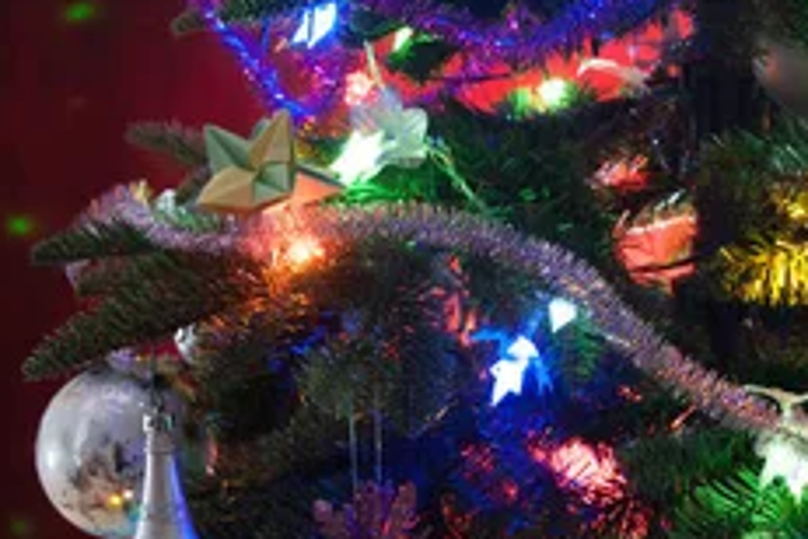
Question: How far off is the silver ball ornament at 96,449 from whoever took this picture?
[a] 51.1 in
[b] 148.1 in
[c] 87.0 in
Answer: [a] 51.1 in

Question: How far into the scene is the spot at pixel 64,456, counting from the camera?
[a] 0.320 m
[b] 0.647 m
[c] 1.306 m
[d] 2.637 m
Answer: [c] 1.306 m

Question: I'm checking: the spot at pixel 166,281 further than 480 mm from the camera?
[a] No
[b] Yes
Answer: [b] Yes

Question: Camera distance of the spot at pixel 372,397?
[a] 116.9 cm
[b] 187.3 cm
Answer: [a] 116.9 cm

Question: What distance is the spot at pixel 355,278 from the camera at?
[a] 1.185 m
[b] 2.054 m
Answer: [a] 1.185 m

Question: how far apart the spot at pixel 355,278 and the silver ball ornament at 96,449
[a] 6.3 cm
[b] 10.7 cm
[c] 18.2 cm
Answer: [c] 18.2 cm

